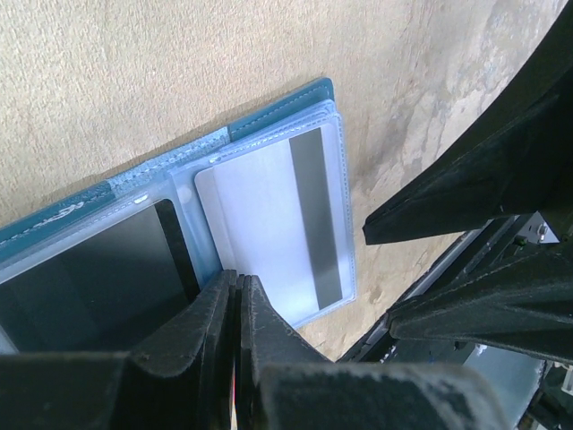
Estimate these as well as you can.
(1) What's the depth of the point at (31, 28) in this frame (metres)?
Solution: Approx. 0.088 m.
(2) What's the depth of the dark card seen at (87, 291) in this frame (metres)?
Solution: Approx. 0.110 m.
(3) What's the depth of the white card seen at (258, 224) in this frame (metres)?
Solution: Approx. 0.146 m.
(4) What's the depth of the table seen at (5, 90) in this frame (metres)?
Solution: Approx. 0.087 m.
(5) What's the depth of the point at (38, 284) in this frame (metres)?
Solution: Approx. 0.100 m.
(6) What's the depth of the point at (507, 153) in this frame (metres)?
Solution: Approx. 0.149 m.
